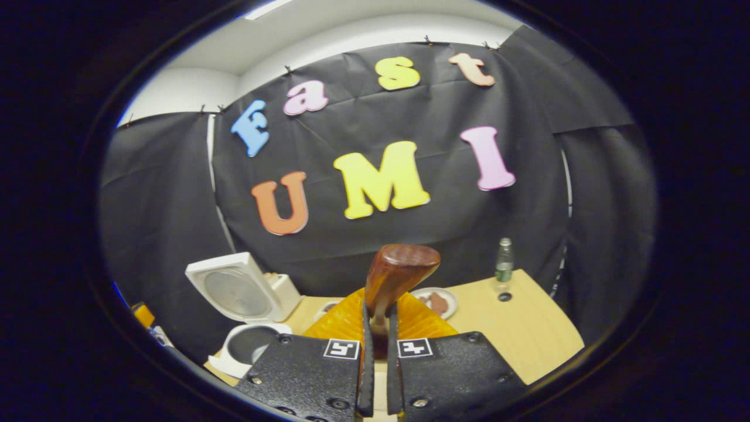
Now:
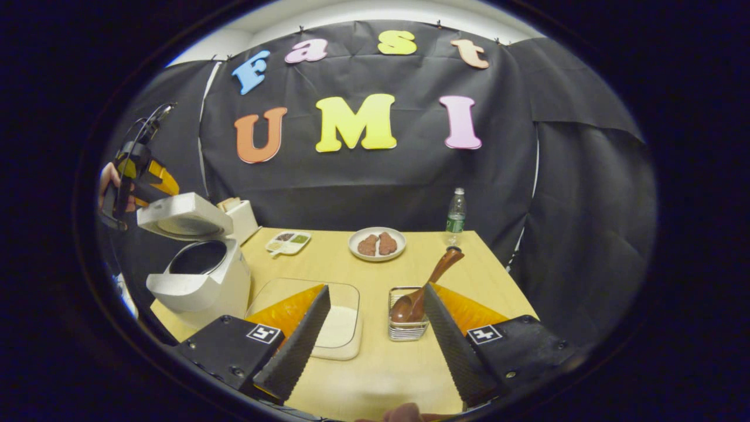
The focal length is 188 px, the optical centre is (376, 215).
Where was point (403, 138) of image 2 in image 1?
[435, 190]
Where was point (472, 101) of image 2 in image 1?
[494, 129]
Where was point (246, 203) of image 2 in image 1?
[285, 277]
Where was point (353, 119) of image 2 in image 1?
[377, 177]
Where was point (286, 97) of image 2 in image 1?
[299, 157]
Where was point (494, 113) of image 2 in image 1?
[517, 137]
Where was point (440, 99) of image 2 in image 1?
[462, 136]
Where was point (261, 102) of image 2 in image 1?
[273, 165]
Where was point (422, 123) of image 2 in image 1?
[450, 168]
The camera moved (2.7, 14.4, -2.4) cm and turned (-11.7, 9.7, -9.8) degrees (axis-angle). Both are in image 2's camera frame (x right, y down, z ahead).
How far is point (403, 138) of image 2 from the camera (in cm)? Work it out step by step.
Same point in image 1: (435, 190)
Lens distortion: too large to triangulate
Depth ≈ 74.3 cm
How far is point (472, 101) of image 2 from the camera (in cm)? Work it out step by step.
Same point in image 1: (494, 129)
Lens distortion: too large to triangulate
Depth ≈ 64.6 cm
